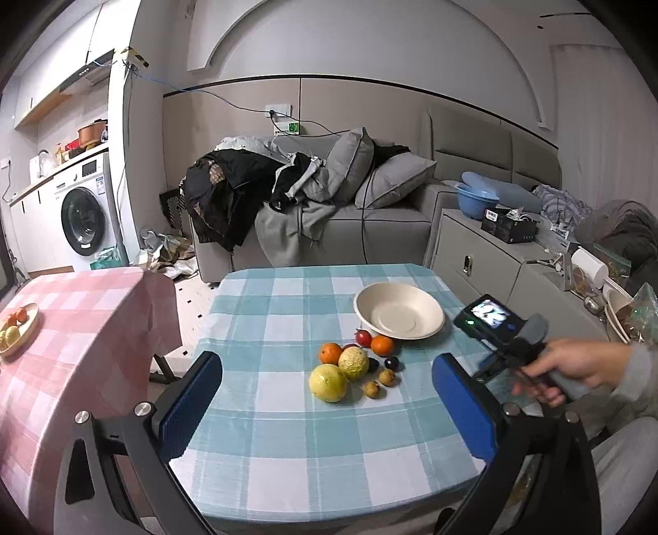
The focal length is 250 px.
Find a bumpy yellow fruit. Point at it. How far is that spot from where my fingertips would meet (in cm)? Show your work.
Where the fingertips would meet: pixel (326, 345), depth ~ 13.1 cm
Bumpy yellow fruit: pixel (354, 363), depth ~ 36.4 cm
Ahead = object depth - fingertip depth = 36.4 - 13.1 = 23.3 cm
Right of the fingertips ~ 4.1 cm
Down from the fingertips ~ 9.1 cm
Total distance = sqrt(ahead**2 + right**2 + down**2) = sqrt(23.3**2 + 4.1**2 + 9.1**2) = 25.3 cm
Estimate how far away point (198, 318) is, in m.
1.037
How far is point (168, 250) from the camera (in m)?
1.373
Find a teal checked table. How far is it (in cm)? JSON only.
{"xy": [288, 445], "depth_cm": 28.3}
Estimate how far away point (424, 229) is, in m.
1.210
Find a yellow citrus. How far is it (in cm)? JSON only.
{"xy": [328, 383], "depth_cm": 32.7}
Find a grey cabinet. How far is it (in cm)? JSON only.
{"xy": [494, 264], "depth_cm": 63.7}
